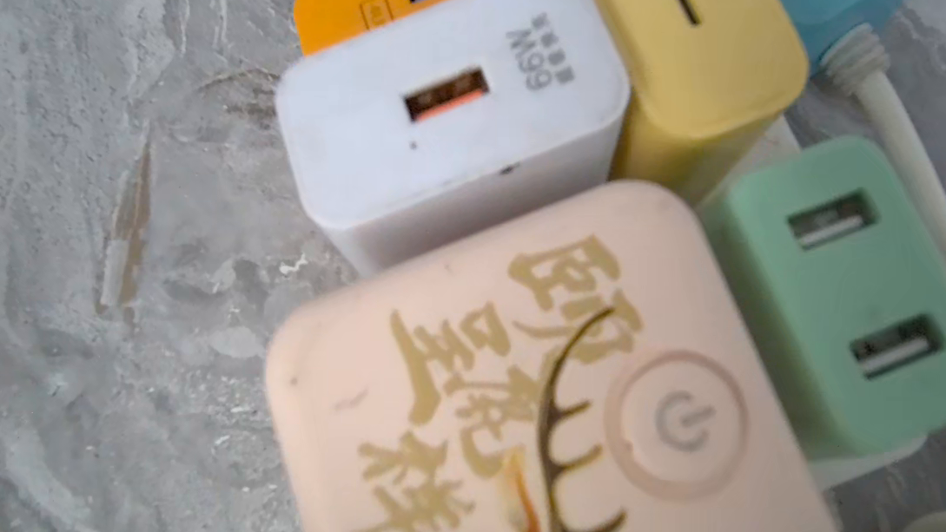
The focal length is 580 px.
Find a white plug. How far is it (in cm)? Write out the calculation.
Location: (452, 119)
Edge pixels: (295, 182), (618, 54)
Size in pixels = sqrt((618 - 295)^2 + (182 - 54)^2) = 347 px
Actual size ≈ 5.0 cm
Distance = focal length * actual size / size in pixels = 580 * 5.0 / 347 = 8.4 cm
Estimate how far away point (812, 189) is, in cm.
8.2
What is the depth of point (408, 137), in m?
0.09
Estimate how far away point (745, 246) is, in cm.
8.2
